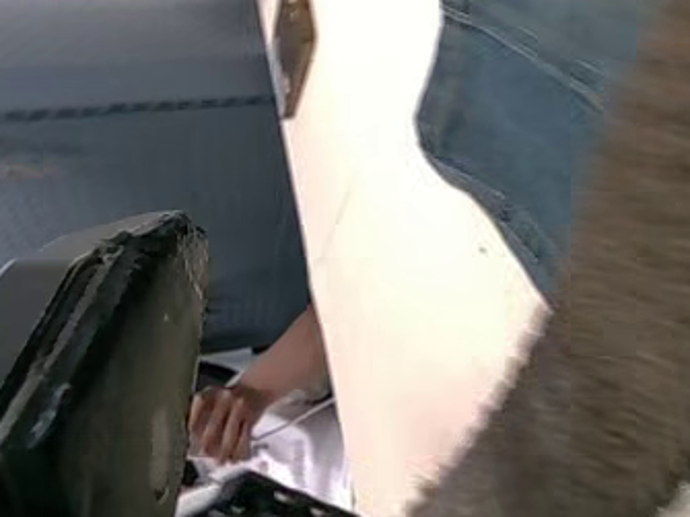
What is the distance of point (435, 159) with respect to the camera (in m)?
0.364

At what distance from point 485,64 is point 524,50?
0.035m

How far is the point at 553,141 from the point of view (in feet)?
0.849

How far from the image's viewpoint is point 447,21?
0.332 metres

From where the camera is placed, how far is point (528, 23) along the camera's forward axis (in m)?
0.267

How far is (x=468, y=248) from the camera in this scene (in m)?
0.375

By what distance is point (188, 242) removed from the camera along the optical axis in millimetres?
94

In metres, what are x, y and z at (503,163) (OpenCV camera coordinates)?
(0.061, -0.036, 0.302)

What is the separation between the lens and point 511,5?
0.278 meters

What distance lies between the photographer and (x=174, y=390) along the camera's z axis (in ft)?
0.282

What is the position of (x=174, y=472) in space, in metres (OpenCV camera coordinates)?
(-0.017, 0.022, 0.085)

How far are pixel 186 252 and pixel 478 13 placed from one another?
247 millimetres

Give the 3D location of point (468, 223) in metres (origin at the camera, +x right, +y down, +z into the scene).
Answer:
(0.058, -0.017, 0.372)

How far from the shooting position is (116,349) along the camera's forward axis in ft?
0.228
